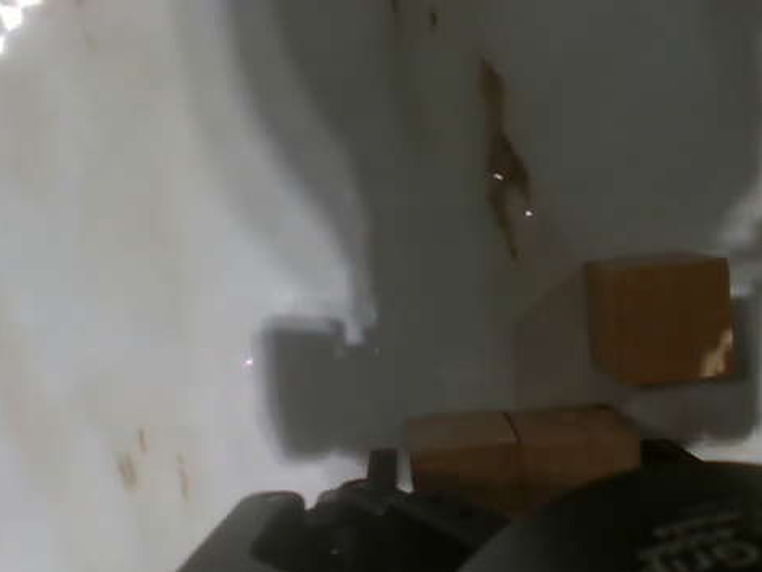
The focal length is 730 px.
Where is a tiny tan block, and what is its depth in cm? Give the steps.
Pixel: (463, 445)
Endpoints: (410, 469), (520, 460)
Size in the image = sqrt((520 - 410)^2 + (469 - 460)^2) = 110 px
Actual size ≈ 2.7 cm
Depth = focal length * actual size / size in the image = 730 * 2.7 / 110 = 17.9 cm
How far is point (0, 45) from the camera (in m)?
0.209
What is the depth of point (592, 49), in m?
0.207
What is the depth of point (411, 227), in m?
0.213
